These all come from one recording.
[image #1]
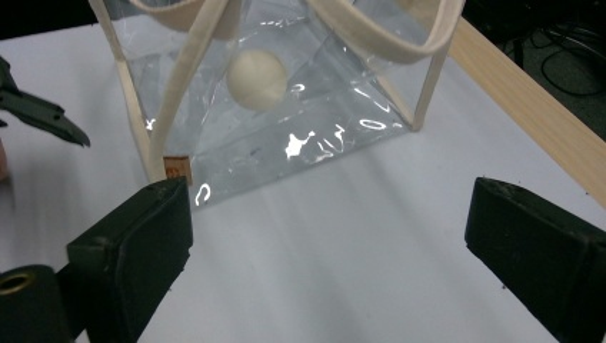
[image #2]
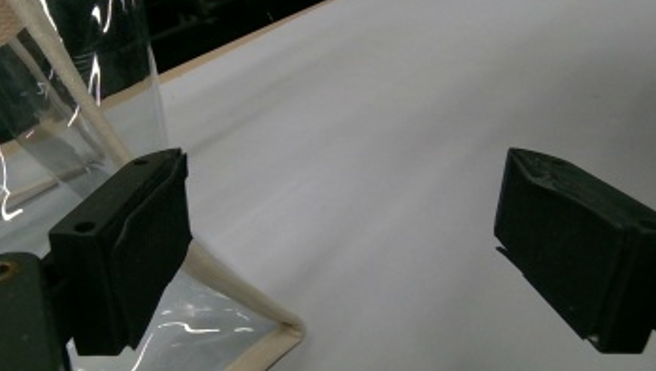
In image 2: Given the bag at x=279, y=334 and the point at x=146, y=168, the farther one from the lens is the bag at x=279, y=334.
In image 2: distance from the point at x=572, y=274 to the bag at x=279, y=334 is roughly 5 inches
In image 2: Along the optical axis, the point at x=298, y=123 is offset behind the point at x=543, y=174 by 9 inches.
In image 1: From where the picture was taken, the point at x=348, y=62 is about 14 inches away.
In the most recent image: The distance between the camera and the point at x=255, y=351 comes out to 7 inches.
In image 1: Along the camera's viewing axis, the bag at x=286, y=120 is 12 inches out.
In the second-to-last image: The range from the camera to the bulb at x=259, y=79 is 8 inches.
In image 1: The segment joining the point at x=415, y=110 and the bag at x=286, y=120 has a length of 5 inches.
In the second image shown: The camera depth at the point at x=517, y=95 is 12 inches.
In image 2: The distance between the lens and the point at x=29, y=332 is 2 inches.
